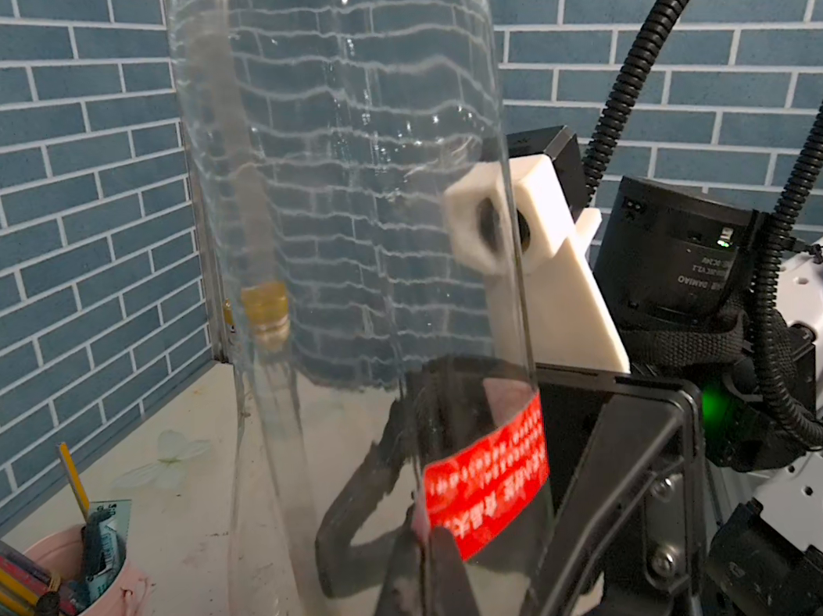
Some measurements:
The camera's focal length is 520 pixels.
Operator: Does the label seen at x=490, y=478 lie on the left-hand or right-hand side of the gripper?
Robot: Confirmed: right.
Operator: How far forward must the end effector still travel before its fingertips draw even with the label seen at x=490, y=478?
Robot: Roughly 1.2 cm.
